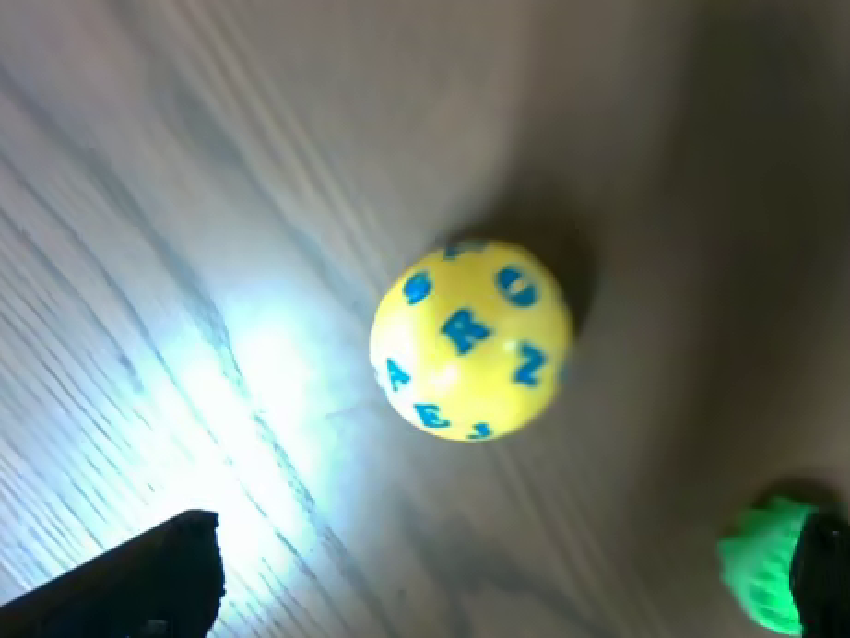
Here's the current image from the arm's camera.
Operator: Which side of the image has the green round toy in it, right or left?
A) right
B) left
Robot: A
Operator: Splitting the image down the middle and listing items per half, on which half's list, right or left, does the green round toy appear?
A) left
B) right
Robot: B
